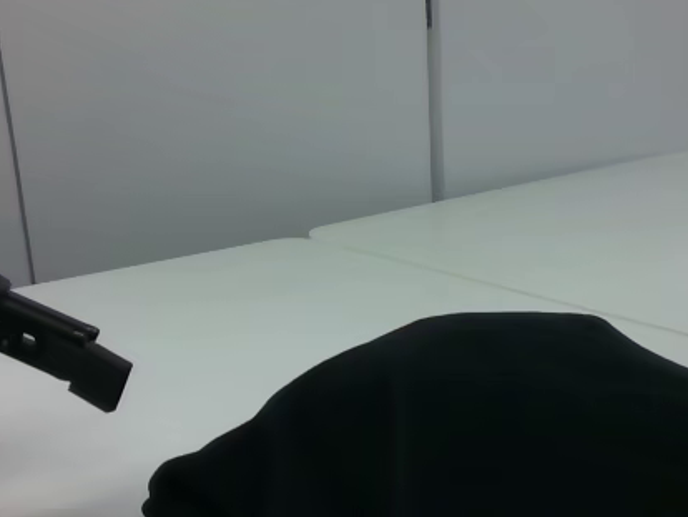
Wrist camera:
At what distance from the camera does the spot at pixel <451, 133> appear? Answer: Approx. 41.0 in.
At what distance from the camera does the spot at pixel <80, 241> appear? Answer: Approx. 35.9 in.
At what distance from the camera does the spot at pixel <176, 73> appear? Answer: Approx. 35.9 in.
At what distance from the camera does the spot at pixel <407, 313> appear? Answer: Approx. 25.4 in.
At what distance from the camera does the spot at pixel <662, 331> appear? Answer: Approx. 22.7 in.
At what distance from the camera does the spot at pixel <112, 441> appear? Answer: Approx. 18.7 in.
